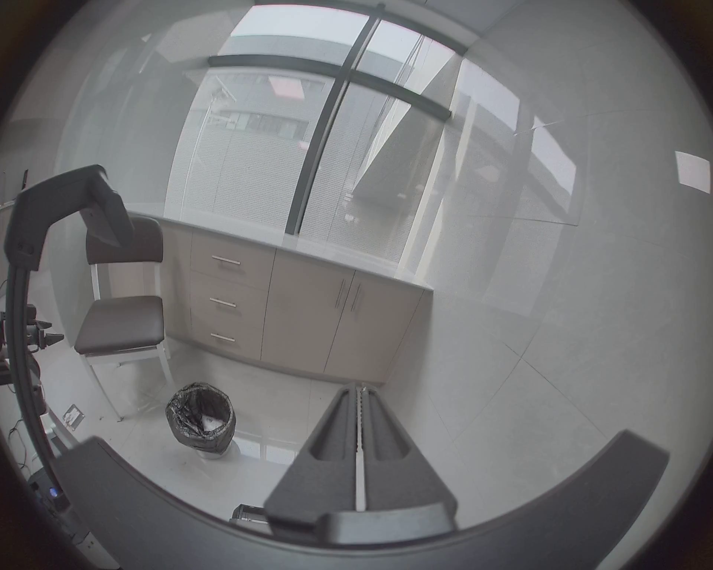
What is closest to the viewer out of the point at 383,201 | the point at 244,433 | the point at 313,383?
the point at 244,433

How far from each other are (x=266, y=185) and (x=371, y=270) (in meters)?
0.945

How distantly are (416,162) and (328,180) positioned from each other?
0.663 metres

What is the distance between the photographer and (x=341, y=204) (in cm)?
124.5

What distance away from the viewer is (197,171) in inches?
39.67

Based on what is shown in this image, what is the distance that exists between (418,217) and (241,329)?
4.462 ft

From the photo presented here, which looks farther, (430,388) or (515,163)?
(430,388)

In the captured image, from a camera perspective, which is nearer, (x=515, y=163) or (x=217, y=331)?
(x=515, y=163)

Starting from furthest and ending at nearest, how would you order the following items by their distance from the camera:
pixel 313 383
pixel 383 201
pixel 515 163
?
pixel 383 201 → pixel 313 383 → pixel 515 163

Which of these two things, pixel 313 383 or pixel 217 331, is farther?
pixel 313 383

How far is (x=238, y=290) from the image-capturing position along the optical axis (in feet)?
2.802

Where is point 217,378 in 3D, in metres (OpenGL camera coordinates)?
(-0.794, -0.527, -0.879)

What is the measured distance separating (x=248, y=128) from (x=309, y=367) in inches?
64.13

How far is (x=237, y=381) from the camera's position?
3.039 feet

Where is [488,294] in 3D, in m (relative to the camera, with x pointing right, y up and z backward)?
(0.470, -0.028, -0.597)

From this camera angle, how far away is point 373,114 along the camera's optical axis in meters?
1.061

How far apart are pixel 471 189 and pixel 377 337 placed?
2.945 feet

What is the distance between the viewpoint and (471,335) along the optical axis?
2.067ft

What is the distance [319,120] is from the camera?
97.3cm

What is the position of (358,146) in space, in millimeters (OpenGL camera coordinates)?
(18, 953, -1131)

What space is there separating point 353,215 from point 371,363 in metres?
0.979

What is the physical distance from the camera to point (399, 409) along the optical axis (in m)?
0.941

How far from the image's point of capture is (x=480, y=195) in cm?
71.1
